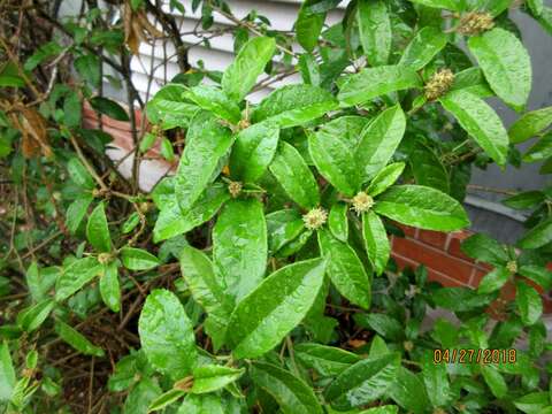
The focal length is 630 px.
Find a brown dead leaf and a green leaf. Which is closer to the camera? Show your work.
Brown dead leaf: at (32, 132), depth ≈ 65.5 cm
Green leaf: at (207, 291), depth ≈ 42.9 cm
Comparison: 42.9 < 65.5
Closer: green leaf
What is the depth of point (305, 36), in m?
0.483
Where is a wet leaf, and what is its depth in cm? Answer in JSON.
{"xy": [274, 308], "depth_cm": 38.0}
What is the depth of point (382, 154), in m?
0.416
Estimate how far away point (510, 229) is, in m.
0.901
